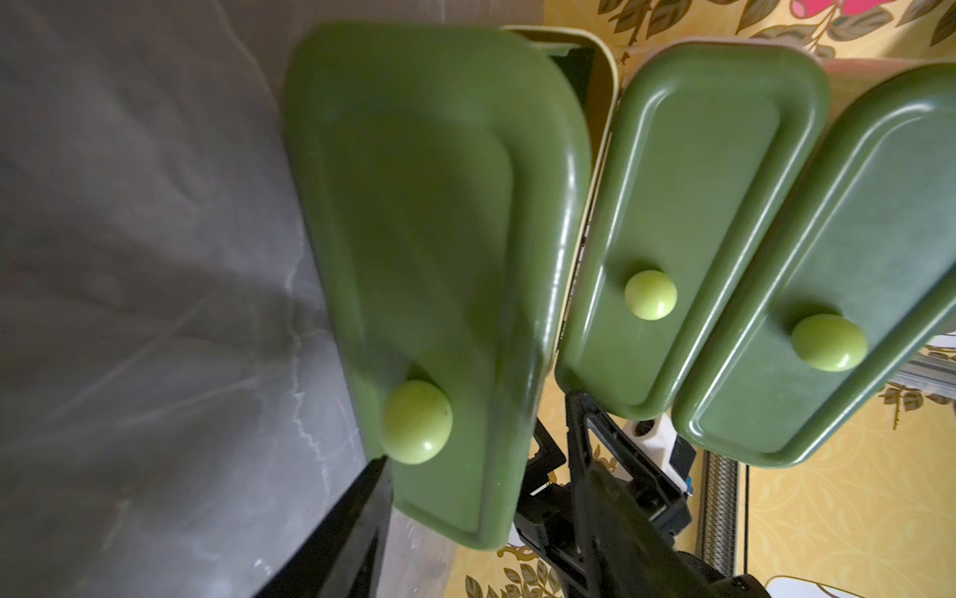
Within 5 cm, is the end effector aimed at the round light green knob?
yep
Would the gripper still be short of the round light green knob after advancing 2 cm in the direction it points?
nope
